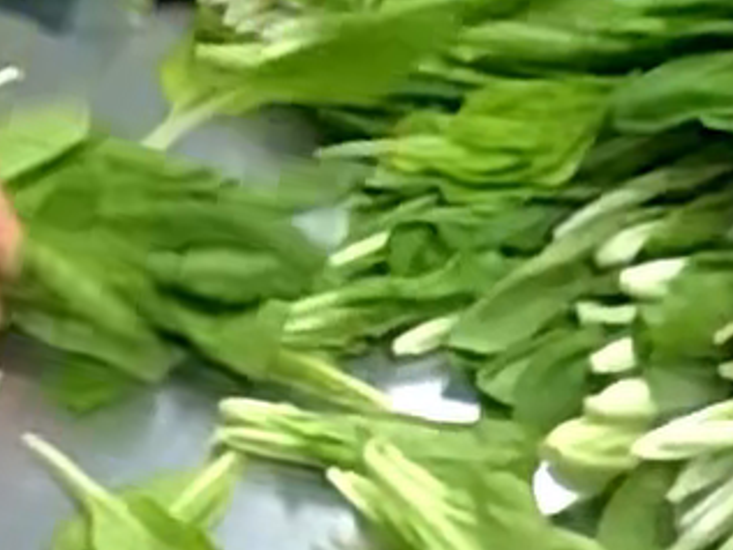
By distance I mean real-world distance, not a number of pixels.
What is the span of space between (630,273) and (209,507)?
203 mm

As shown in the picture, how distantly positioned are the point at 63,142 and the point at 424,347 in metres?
0.19

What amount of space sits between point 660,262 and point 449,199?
120mm

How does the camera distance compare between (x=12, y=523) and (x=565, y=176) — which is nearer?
(x=12, y=523)

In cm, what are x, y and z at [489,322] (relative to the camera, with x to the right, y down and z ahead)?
(5.4, 2.1, 74.3)

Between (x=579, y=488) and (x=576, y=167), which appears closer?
(x=579, y=488)

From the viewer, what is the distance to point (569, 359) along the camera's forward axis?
71.9cm

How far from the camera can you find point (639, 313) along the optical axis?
2.281ft

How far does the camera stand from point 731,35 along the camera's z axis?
2.421 ft

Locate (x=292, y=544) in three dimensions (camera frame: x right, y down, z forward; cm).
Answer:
(-3.0, 10.9, 69.2)

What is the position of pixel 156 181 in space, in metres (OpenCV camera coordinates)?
(-0.090, -0.040, 0.743)

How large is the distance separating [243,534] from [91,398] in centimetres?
9.3

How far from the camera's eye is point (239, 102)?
0.84 m

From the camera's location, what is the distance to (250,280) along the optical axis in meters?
0.74

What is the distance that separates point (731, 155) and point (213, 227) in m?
0.23

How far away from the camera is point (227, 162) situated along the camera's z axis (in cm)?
81.6

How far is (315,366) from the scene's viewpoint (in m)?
0.75

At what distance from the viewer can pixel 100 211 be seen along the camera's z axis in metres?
0.75

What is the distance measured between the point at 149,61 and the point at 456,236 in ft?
0.82

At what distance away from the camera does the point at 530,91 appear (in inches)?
31.89

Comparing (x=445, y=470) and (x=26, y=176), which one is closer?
(x=445, y=470)
